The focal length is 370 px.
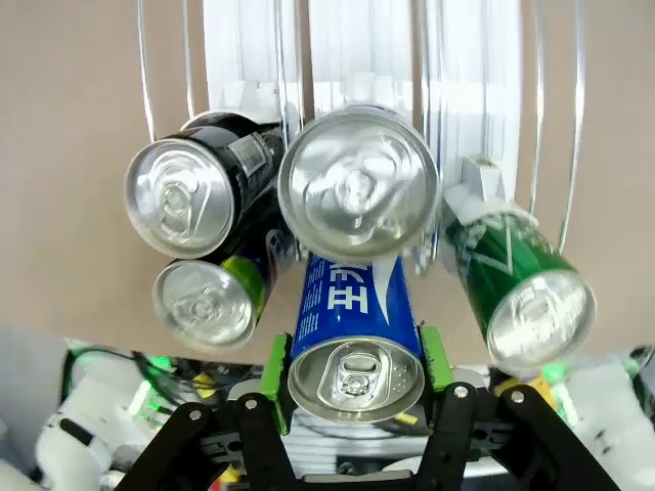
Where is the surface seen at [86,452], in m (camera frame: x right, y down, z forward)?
(-0.346, 0.291, 0.395)

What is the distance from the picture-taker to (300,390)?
0.13m

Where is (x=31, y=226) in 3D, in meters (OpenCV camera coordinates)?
(-0.320, -0.026, 0.309)

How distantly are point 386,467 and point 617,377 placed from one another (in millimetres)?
427

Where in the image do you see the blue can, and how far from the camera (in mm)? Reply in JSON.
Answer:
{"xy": [355, 349], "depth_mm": 125}

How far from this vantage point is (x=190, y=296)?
16.5 cm

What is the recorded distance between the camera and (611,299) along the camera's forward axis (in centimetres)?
27.6

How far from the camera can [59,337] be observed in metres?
0.38

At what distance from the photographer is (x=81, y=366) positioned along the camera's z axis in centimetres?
58.1

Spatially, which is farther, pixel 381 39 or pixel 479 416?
pixel 381 39

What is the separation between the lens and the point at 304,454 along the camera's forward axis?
2.071 feet

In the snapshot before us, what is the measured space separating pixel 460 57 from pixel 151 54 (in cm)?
21.9

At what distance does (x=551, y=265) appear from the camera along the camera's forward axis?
12.9 centimetres

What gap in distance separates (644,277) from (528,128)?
0.20 metres

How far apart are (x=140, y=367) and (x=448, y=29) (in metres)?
0.62

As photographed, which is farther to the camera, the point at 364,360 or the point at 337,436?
the point at 337,436

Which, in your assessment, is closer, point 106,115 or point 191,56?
point 191,56

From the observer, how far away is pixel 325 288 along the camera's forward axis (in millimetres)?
142
